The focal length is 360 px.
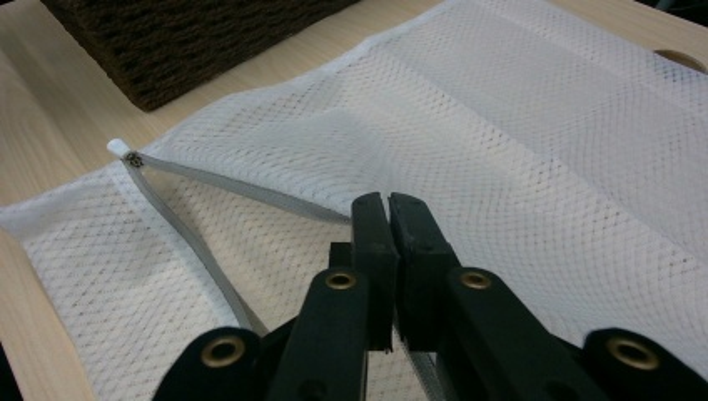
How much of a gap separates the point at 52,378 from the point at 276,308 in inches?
4.79

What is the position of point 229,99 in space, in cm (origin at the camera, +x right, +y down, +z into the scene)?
(-9.6, -7.9, 28.2)

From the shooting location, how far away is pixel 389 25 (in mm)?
354

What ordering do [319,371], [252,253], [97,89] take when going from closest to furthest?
[319,371], [252,253], [97,89]

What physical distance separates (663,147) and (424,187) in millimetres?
187

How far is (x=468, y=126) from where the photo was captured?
278mm

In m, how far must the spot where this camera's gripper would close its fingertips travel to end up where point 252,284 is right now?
0.13

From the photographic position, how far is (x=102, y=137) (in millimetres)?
283

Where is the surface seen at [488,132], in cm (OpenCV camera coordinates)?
(10.3, -5.2, 27.4)

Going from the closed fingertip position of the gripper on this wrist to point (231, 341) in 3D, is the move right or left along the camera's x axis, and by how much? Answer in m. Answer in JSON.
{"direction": "left", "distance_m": 0.029}

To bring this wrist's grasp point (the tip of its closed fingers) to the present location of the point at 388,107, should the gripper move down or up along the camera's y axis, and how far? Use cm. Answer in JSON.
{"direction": "up", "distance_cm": 8.3}

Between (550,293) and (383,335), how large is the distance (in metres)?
0.17

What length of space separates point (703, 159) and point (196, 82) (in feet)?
1.30

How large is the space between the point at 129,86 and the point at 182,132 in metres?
0.07

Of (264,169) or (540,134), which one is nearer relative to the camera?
(264,169)

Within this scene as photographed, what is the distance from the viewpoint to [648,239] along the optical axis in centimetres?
22.5

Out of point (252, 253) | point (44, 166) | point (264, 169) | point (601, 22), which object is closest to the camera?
point (264, 169)

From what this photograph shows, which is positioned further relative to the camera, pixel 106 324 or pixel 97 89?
pixel 97 89

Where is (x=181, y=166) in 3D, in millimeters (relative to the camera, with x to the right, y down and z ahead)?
(-104, -21, 219)

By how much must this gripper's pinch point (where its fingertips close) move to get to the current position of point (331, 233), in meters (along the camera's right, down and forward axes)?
(-0.022, 0.012, 0.116)

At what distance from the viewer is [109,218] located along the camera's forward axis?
0.749 ft

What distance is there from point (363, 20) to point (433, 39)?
0.243 feet

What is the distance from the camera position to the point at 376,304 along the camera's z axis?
81 mm

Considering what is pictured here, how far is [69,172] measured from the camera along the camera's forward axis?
26.4 cm

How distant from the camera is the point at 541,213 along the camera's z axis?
0.24m

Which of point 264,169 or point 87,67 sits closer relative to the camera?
point 264,169

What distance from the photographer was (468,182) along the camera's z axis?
0.822 ft
